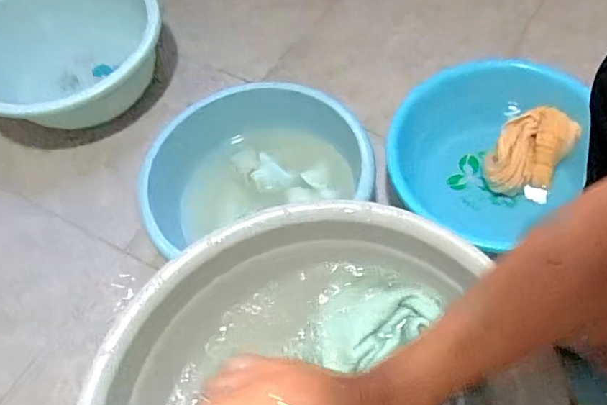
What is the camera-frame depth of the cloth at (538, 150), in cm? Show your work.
Opposite edges: (554, 107), (500, 193)
Actual size across the line of sight ≈ 15.7 cm
Apparent size = √((554 - 500)² + (193 - 107)²) = 102 px
Focal length ≈ 500 px
Depth = focal length × actual size / apparent size = 500 × 15.7 / 102 = 77.0 cm
